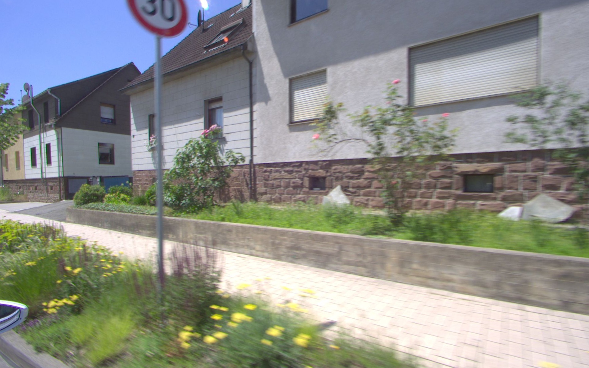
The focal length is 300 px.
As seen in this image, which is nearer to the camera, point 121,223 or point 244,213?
point 244,213

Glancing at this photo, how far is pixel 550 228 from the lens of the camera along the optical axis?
4.39m

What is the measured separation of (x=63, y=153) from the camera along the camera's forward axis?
19924mm

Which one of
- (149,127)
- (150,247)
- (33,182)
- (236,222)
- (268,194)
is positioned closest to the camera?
(236,222)

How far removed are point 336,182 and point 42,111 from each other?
82.2ft

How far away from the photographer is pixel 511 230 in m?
3.80

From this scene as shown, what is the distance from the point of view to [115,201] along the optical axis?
1147 cm

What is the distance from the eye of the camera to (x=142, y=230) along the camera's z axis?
28.2 ft

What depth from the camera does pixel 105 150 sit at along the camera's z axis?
26069 millimetres

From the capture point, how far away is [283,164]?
351 inches

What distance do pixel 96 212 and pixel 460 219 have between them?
439 inches

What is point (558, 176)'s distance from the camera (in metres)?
5.28

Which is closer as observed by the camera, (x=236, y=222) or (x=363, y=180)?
(x=236, y=222)

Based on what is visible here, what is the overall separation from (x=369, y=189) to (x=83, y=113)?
21.7 metres

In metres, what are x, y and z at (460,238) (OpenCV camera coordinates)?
(2.41, 0.68, 4.39)

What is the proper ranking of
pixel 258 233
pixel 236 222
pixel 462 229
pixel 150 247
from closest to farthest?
1. pixel 462 229
2. pixel 258 233
3. pixel 236 222
4. pixel 150 247

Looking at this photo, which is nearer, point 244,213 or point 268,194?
point 244,213

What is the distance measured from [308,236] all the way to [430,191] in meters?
3.10

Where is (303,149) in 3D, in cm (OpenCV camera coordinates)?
(25, -109, 846)

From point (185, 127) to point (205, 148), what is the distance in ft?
11.1

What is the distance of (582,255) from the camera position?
3283 mm

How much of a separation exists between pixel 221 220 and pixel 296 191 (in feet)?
8.54

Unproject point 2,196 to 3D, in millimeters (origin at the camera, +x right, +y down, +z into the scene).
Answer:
(-23768, 502, 24492)
